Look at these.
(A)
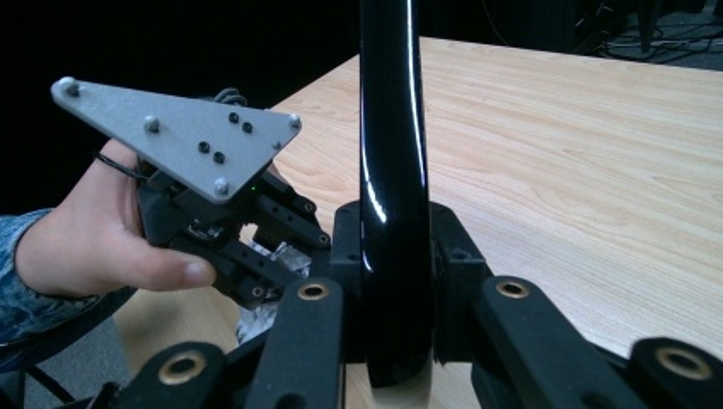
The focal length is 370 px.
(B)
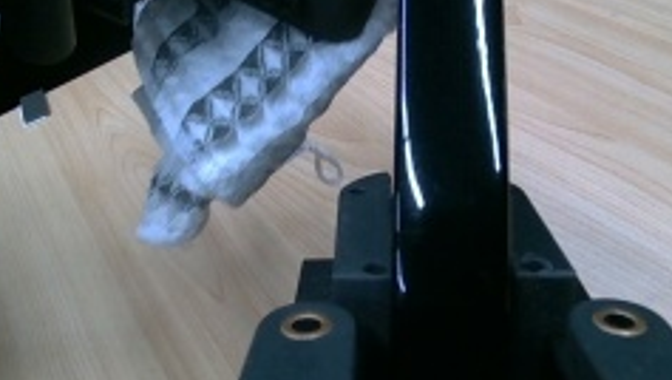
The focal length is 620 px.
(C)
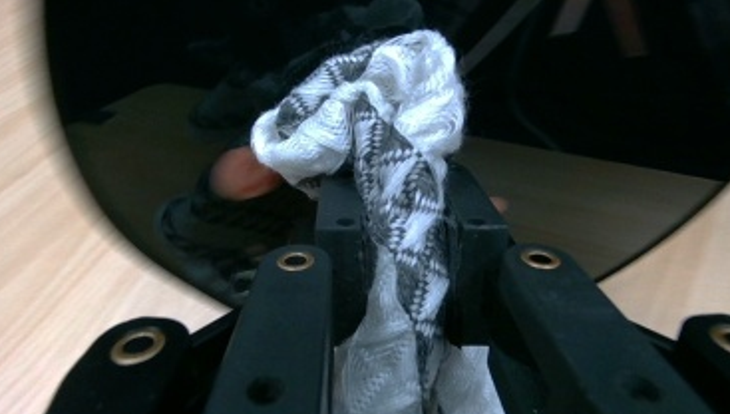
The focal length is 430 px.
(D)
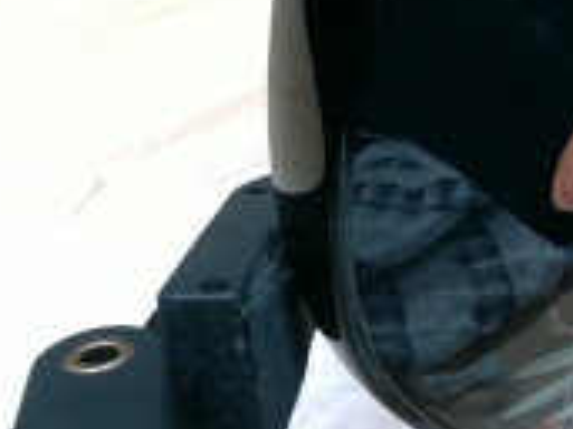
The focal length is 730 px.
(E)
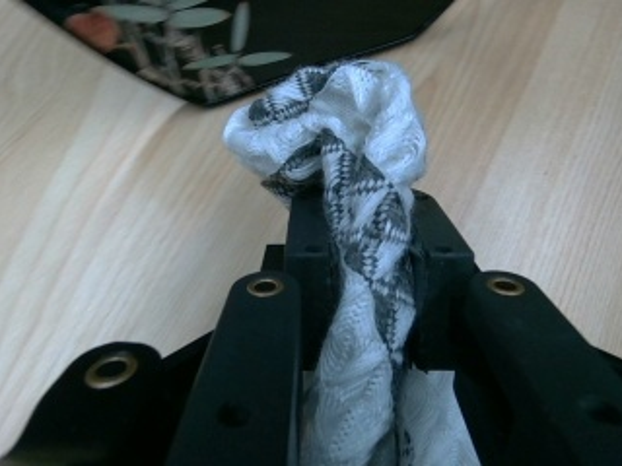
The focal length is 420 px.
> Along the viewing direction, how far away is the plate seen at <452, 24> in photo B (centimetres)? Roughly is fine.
8
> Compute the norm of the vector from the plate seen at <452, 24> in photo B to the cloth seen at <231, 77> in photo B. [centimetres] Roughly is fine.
11
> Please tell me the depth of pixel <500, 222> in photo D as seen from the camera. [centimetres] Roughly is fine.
9
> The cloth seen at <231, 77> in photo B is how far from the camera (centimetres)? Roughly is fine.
18
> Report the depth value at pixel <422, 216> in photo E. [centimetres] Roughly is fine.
9
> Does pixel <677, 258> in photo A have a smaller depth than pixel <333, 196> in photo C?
no
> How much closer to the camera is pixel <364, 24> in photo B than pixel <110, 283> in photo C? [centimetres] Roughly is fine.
4
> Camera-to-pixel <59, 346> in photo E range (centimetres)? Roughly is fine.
15
